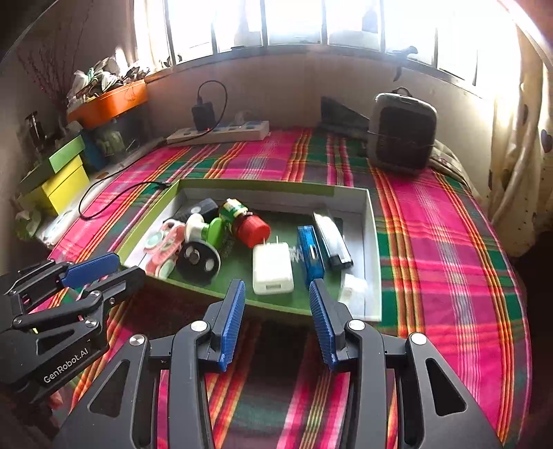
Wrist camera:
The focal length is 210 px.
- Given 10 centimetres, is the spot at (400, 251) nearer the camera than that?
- Nope.
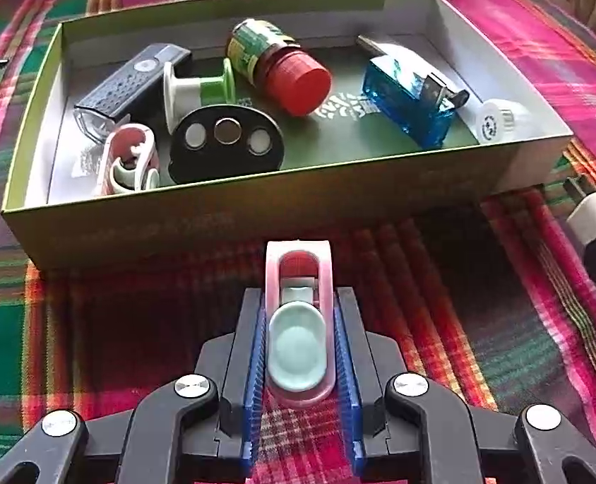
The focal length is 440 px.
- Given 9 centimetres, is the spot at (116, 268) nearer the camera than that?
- Nope.
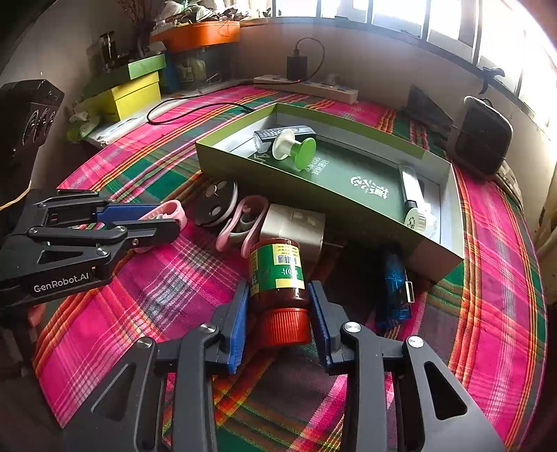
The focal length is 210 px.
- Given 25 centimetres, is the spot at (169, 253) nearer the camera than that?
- Yep.
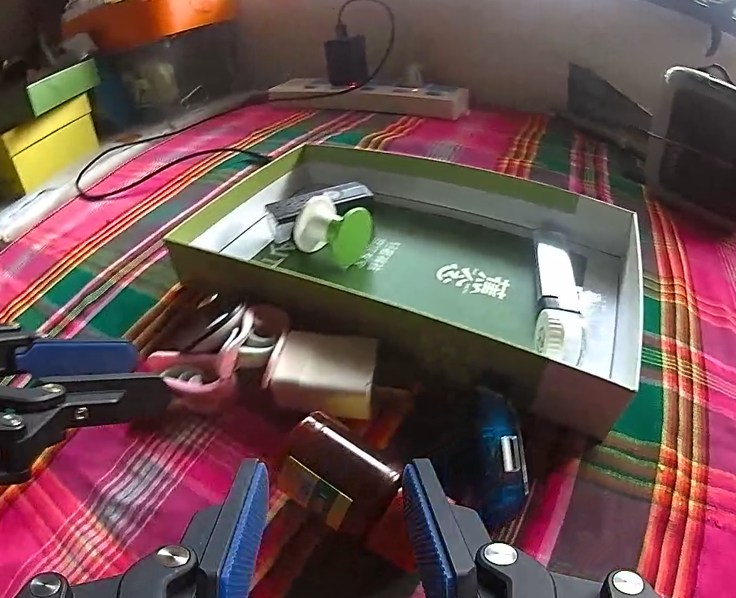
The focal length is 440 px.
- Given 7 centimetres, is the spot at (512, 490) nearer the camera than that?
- Nope.
